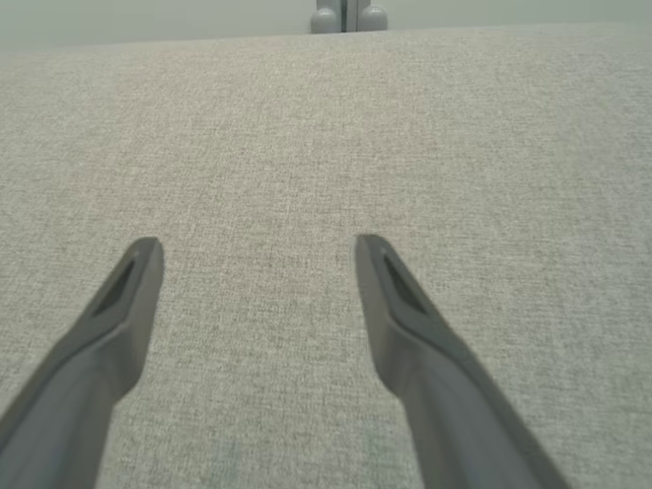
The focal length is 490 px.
**How far off is the point at x=191, y=368 from the point at x=631, y=239? (in centimetres)**
18 centimetres

**Looking at this photo, is the point at x=182, y=99 or the point at x=127, y=418 farther from where the picture was taken?**
The point at x=182, y=99

**From the camera's point of view, is the point at x=191, y=368 more than 11 centimetres away? Write 1 for yes and 0 for no.**
1

**Find the depth of the point at x=205, y=269. (in centimetres)**
20 centimetres

**How far back from the lens is the point at x=570, y=255? (in centimetres)**
21 centimetres

**the depth at the point at x=245, y=326? (in centimetres)**
19 centimetres

